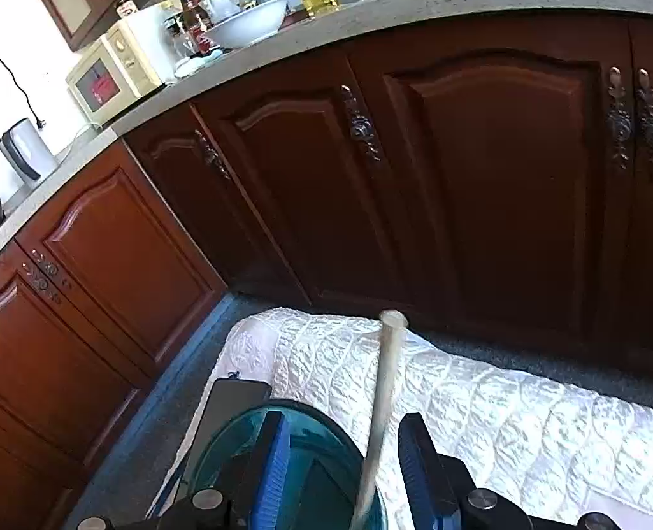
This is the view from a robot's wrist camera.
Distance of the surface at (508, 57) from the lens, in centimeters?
41.6 cm.
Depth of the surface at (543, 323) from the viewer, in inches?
27.5 in.
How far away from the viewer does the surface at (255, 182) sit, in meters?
0.871 m.
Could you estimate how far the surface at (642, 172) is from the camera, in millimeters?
395 mm.
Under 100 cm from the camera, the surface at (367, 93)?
Yes.
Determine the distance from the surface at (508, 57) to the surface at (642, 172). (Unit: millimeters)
235 mm.
